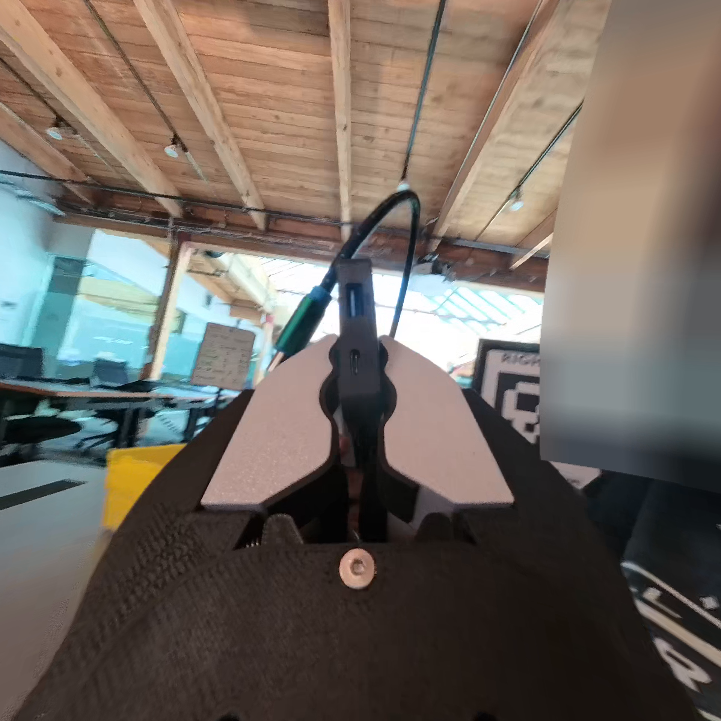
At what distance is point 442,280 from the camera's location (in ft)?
12.594

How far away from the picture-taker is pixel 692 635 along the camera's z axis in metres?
0.172

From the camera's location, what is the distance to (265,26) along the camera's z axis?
2160mm

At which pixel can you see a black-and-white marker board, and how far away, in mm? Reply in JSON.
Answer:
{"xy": [507, 390], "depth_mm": 595}

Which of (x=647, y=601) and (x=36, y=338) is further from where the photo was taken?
(x=36, y=338)

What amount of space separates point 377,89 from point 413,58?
0.354 m

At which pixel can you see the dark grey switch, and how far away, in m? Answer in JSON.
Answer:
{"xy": [356, 312], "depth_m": 0.109}

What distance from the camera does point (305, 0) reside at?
1984mm

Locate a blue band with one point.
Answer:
[319, 294]

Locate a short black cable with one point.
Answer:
[414,233]

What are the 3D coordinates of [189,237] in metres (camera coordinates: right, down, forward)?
(-2.566, -1.845, 4.538)

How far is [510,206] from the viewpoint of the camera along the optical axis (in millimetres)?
3568

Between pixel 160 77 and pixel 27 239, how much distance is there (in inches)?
131.26

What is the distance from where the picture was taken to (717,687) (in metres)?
0.153

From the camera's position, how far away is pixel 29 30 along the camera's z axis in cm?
230.7

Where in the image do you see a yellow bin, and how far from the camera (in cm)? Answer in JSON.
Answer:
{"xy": [132, 480], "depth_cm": 41.7}

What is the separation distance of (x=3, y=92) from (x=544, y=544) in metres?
5.414

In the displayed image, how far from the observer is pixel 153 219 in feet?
14.705

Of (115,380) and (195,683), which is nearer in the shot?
(195,683)

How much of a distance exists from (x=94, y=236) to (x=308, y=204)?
3.306m

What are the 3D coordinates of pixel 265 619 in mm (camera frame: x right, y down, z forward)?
(-14, 38, 44)

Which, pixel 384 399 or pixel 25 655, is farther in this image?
pixel 25 655
